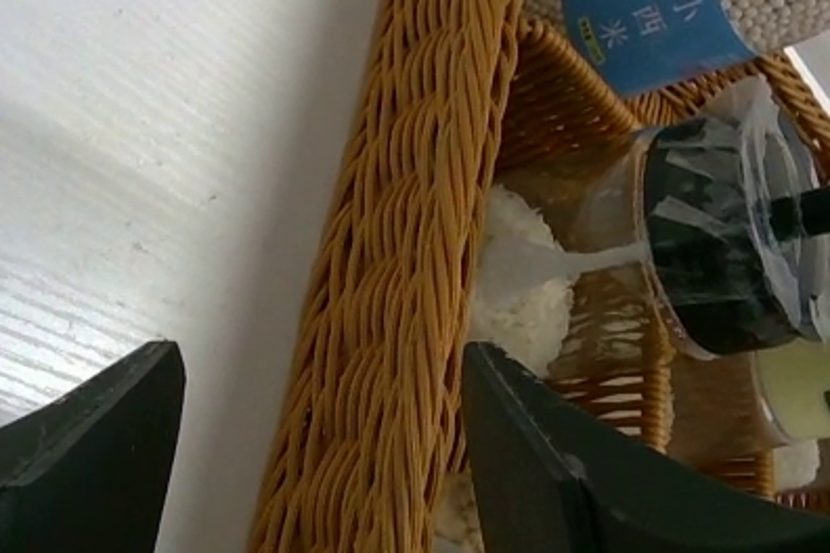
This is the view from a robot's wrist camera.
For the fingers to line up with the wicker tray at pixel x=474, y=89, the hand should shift 3.9 cm to the right.
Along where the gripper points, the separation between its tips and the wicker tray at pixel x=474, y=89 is 9.0 cm.
